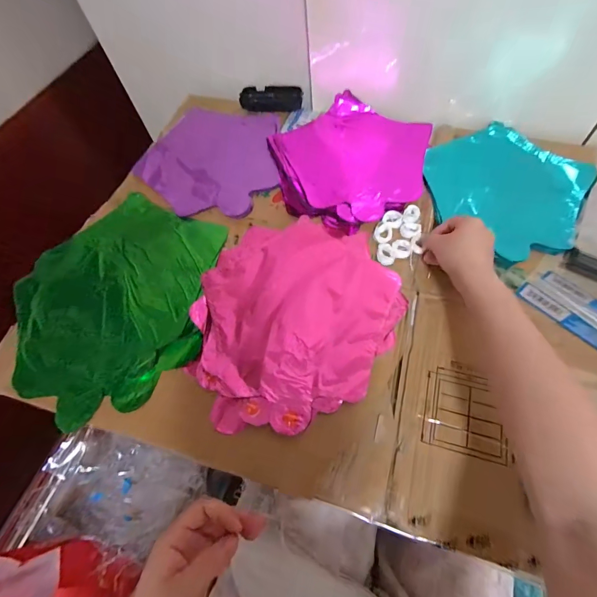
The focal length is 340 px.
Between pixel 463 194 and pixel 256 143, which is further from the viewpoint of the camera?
pixel 256 143

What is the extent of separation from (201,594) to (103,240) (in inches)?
16.82

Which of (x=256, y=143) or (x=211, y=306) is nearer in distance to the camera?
(x=211, y=306)

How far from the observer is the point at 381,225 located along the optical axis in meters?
0.464

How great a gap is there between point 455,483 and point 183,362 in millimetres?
314

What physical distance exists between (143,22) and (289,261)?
73.7 cm

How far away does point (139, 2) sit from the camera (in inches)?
28.69

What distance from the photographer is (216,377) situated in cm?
39.0

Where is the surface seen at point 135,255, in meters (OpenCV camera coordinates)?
(-0.221, -0.061, 0.475)

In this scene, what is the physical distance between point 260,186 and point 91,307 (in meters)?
0.282

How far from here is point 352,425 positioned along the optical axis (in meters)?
0.365

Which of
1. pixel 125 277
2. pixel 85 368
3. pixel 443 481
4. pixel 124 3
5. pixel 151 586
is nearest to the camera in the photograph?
pixel 151 586

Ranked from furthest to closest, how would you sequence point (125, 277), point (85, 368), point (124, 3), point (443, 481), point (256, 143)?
point (124, 3) → point (256, 143) → point (125, 277) → point (85, 368) → point (443, 481)

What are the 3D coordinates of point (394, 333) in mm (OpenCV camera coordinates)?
(112, 40, 398)

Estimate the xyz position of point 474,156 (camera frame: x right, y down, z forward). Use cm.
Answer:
(27.2, -22.0, 51.0)

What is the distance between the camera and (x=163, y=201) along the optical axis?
519mm

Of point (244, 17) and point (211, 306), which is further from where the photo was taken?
point (244, 17)

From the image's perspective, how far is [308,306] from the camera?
0.415 meters

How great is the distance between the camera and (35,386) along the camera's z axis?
1.365ft

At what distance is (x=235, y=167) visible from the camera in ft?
1.734

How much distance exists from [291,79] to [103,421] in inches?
24.28

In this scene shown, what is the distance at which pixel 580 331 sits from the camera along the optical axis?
36.9 cm

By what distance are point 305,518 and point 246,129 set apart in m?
0.574
